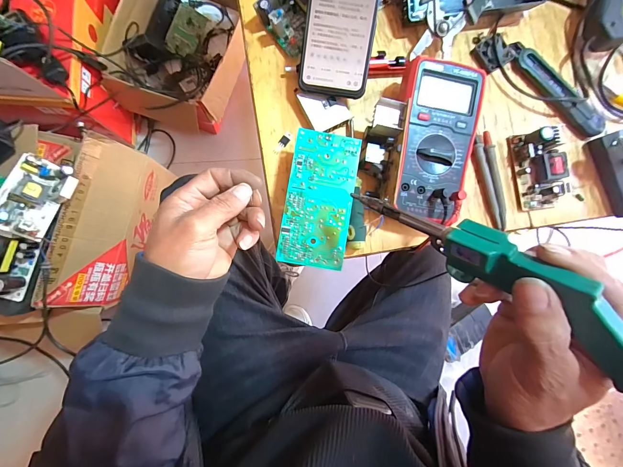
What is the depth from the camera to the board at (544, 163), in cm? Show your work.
Opposite edges: (533, 131), (549, 207)
True size across the line of sight ≈ 9.9 cm
Size in pixels = sqrt((549 - 533)^2 + (207 - 131)^2) = 78 px
Focal length ≈ 310 px
Depth = focal length * true size / size in pixels = 310 * 9.9 / 78 = 39.3 cm
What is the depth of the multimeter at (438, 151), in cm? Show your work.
Opposite edges: (449, 61), (419, 216)
True size across the line of sight ≈ 18.7 cm
Size in pixels = sqrt((449 - 419)^2 + (216 - 61)^2) = 158 px
Depth = focal length * true size / size in pixels = 310 * 18.7 / 158 = 36.7 cm
